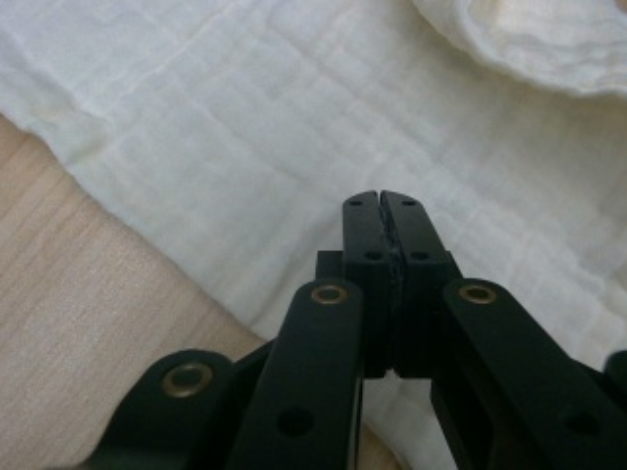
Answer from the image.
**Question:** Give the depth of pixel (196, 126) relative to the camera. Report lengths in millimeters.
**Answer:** 122

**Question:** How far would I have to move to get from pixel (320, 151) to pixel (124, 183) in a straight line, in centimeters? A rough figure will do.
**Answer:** 5

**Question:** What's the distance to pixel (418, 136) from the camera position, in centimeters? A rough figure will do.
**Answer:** 12

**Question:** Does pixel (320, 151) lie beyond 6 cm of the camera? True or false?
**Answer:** True

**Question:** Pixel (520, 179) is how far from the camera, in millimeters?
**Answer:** 112

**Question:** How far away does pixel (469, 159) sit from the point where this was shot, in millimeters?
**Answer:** 114

